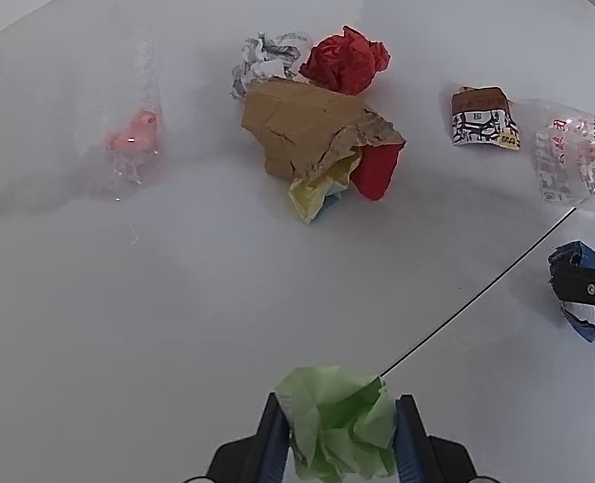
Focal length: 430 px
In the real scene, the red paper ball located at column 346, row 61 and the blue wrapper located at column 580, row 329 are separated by 0.235 m, point to point.
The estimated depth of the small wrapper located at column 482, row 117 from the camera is 0.287 m.
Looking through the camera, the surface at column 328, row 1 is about 0.420 m away.
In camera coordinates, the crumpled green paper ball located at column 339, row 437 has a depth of 0.104 m.
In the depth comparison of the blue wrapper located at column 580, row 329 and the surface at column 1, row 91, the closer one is the blue wrapper located at column 580, row 329.
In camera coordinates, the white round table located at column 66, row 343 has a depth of 0.223 m.
